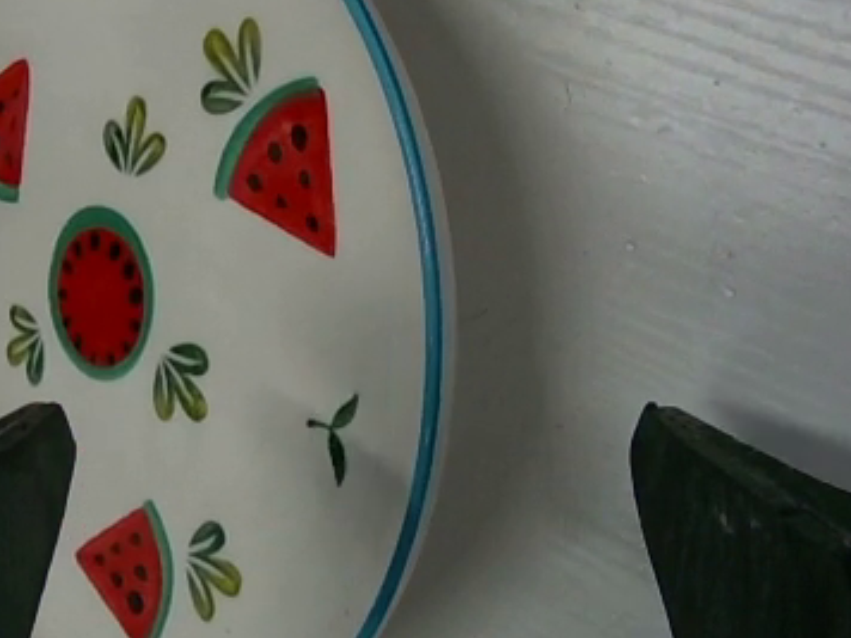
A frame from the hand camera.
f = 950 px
How far away from the viewer does the plate at x=144, y=130 sit in cm? Use a full sentence. The photo places the plate at x=144, y=130 at a depth of 21.5 centimeters.
Exercise: find the lateral displacement from the fingertips to the plate at x=144, y=130. Give it in cm. Use a full sentence. To be in line with the plate at x=144, y=130, the fingertips should slide 4.6 centimeters to the left.
